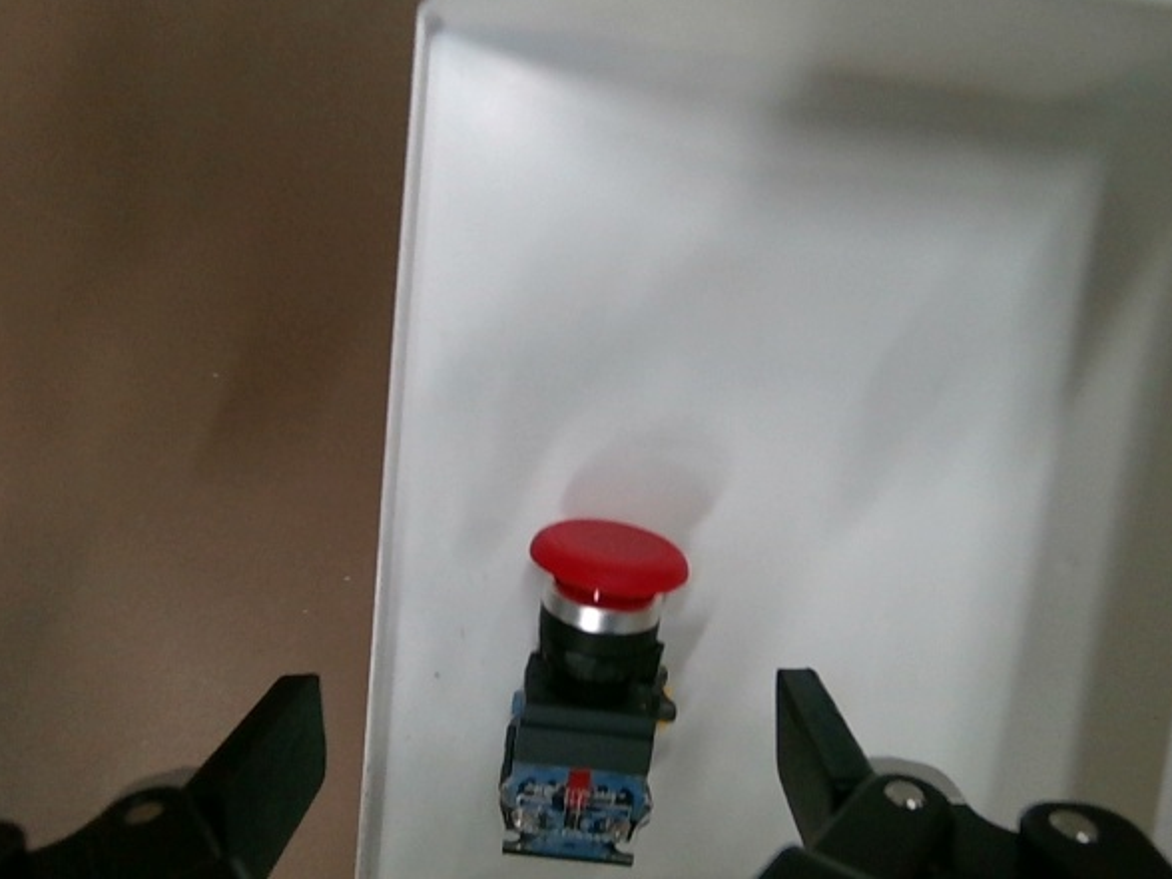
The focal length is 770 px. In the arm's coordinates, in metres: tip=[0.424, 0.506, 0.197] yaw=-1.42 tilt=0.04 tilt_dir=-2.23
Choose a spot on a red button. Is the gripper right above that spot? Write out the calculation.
Red button: at (610, 565)
Spot straight below the gripper: (552, 634)
Offset right in the image ~ 0.014 m
Offset up in the image ~ 0.018 m
Image right, in the arm's axes = (cos(yaw), sin(yaw)) = (cos(-1.42), sin(-1.42)) = (0.150, -0.989)
Image up, in the arm's axes = (-sin(yaw), cos(yaw)) = (0.989, 0.150)
Move = offset right * image right + offset up * image up = 0.014 * (0.150, -0.989) + 0.018 * (0.989, 0.150) = (0.020, -0.011) m
New position = tip + move = (0.424, 0.506) + (0.020, -0.011) = (0.444, 0.495) m
Length of the move = sqrt(0.020**2 + (-0.011)**2) = 0.023 m
Lined up (within 0.02 m)? 0.023 >= 0.02, so no
